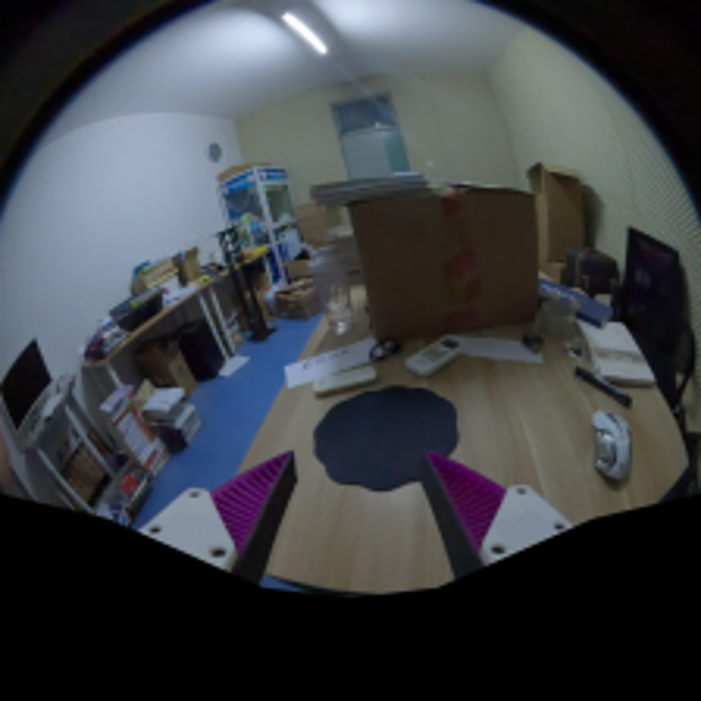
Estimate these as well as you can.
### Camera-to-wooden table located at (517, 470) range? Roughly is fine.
27cm.

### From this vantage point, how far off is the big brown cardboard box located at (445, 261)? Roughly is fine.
51cm.

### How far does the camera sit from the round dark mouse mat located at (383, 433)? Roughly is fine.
39cm.

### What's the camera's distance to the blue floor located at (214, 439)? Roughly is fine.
145cm.

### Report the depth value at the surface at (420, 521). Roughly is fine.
26cm.

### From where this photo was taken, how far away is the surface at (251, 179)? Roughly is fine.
274cm.

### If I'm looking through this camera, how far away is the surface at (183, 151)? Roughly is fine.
211cm.

